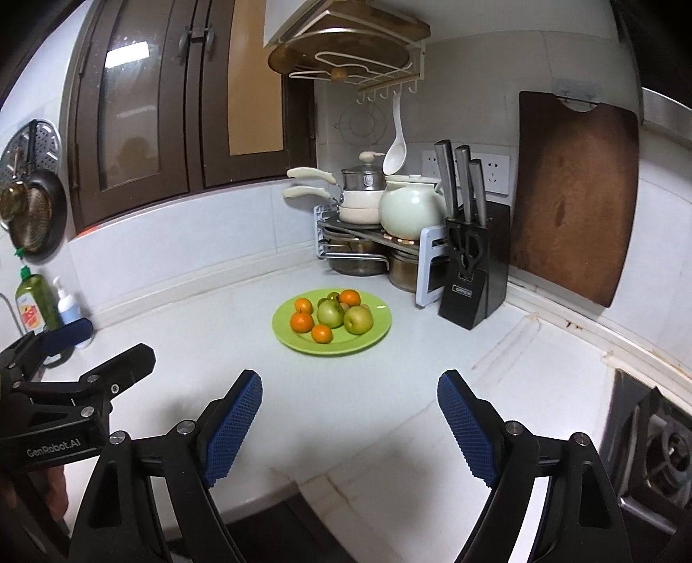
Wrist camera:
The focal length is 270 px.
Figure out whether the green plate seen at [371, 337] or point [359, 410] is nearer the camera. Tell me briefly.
Point [359, 410] is nearer the lens.
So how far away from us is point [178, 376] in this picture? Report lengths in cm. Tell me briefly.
36.5 cm from the camera.
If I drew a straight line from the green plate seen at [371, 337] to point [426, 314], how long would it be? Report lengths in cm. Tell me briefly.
Around 15.4 cm, point to point.
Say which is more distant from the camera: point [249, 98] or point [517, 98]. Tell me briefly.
Point [249, 98] is deeper.
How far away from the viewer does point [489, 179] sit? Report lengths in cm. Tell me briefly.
Roughly 50.5 cm.
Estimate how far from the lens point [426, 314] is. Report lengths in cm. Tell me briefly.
Roughly 52.9 cm.
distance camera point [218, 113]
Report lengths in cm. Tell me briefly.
The camera is 53.4 cm from point [218, 113].
